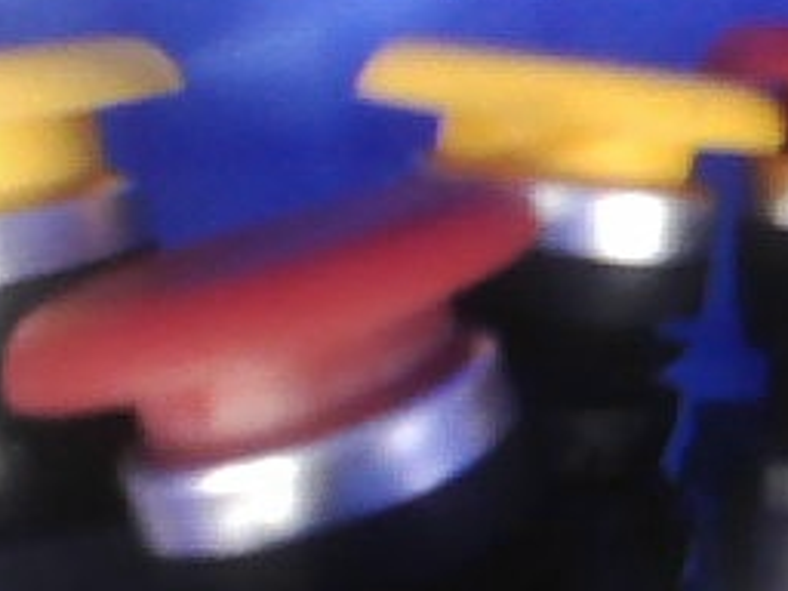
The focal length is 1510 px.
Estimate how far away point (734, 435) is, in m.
0.127
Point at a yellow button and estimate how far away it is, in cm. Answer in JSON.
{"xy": [518, 112], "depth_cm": 11.7}
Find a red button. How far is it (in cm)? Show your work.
Position in the image: (260, 340)
Endpoints: (248, 232), (308, 439)
Apparent size = sqrt((308 - 248)**2 + (439 - 232)**2) = 216 px
Physical size ~ 1.4 cm
Depth = focal length * physical size / apparent size = 1510 * 1.4 / 216 = 9.8 cm
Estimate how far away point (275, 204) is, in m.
0.145
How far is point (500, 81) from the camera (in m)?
0.116
